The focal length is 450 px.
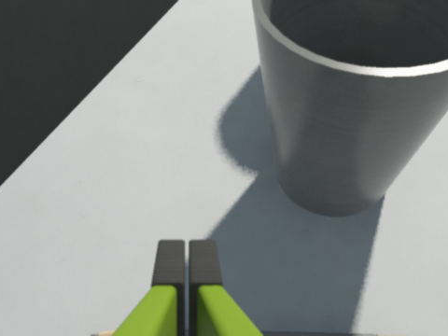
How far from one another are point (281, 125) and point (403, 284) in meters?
0.096

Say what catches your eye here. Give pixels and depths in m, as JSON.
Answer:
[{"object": "cup", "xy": [356, 108], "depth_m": 0.150}]

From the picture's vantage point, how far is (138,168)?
25.7 centimetres

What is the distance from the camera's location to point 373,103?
146 millimetres

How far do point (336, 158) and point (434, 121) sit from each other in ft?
0.120

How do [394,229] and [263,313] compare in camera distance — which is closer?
[263,313]

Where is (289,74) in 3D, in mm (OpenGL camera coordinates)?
(22, 32, -153)

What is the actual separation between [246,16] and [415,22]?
15.3 centimetres

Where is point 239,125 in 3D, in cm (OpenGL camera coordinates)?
(0.9, 2.6, -27.0)

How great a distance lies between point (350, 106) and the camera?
14.9cm

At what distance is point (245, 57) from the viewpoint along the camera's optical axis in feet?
0.995

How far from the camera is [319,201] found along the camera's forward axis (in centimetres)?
22.0

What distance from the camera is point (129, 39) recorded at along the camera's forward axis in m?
0.867

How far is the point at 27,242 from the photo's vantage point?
9.21 inches

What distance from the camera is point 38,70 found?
0.694 meters

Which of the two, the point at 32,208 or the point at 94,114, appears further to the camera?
the point at 94,114

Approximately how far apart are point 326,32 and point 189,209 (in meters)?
0.112

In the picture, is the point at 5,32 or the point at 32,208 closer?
the point at 32,208
